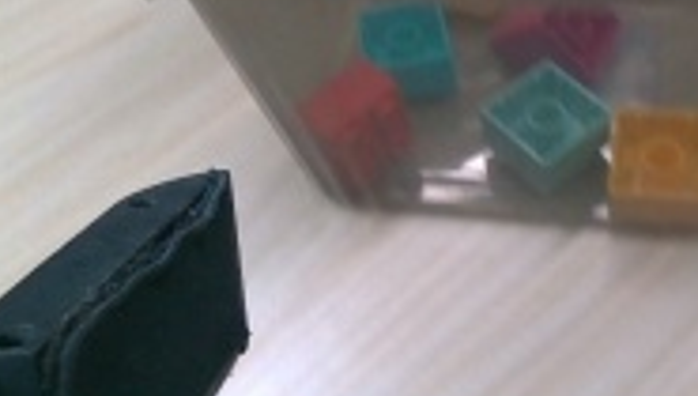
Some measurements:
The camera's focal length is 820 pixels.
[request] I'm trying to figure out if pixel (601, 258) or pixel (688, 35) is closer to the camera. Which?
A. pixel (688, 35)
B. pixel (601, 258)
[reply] A
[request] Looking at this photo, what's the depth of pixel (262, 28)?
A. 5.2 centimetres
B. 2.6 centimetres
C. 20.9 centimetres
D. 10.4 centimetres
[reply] C
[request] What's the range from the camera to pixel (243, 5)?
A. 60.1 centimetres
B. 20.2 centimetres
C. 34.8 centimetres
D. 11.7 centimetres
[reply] B
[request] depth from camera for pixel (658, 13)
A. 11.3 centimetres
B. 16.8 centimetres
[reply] B
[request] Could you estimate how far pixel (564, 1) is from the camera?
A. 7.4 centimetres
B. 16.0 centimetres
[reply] B
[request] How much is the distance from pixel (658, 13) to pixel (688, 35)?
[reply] 1.1 centimetres
